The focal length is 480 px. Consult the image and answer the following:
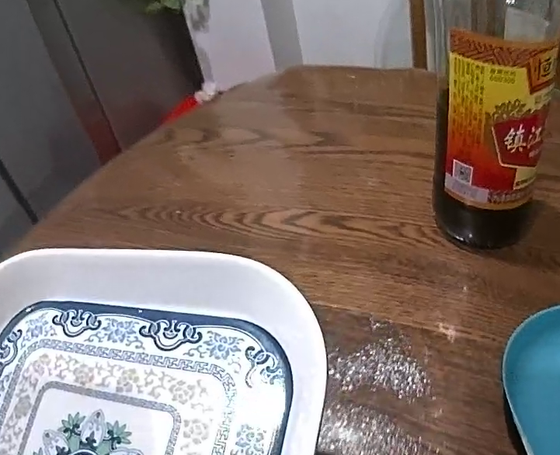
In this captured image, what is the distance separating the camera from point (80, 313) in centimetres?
16.1

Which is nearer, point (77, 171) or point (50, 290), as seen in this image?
point (50, 290)

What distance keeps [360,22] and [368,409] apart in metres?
1.24

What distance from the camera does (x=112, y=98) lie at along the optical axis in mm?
1107

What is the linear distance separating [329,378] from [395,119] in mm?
262

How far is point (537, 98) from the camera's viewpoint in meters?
0.21

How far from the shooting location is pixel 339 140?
39.6cm

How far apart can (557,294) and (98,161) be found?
1.06 metres

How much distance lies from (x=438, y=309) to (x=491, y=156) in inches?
3.51

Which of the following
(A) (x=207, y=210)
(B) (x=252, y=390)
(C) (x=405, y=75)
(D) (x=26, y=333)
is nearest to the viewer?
(B) (x=252, y=390)

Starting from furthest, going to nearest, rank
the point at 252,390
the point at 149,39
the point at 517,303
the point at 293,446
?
the point at 149,39 > the point at 517,303 > the point at 252,390 > the point at 293,446

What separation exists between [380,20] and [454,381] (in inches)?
47.77

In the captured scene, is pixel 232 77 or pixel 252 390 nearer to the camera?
pixel 252 390

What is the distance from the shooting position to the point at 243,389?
0.440 ft

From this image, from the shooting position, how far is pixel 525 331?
20.8cm

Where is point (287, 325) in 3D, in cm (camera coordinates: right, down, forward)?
(0.2, 2.8, 13.6)

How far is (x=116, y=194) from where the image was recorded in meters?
0.40

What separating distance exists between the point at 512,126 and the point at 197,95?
116.4 centimetres

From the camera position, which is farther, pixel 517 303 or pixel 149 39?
pixel 149 39

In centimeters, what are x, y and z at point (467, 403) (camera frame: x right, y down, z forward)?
(9.2, 8.1, 20.8)

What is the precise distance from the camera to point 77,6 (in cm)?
94.0

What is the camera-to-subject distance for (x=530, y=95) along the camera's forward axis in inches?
8.07

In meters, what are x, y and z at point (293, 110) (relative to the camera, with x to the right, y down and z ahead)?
(0.013, -0.113, 0.449)
